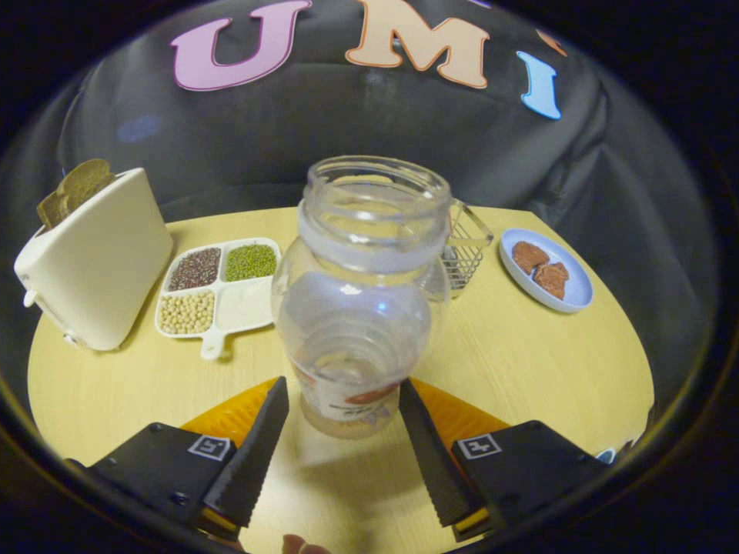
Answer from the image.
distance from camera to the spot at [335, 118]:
43 cm.
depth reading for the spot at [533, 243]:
44 cm.
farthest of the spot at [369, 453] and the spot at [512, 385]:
The spot at [512, 385].
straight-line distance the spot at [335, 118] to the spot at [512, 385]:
60 cm.
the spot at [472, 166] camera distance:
59 cm.
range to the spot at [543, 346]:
27 cm.
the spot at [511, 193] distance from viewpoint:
67 cm.
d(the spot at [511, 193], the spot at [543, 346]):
61 cm.
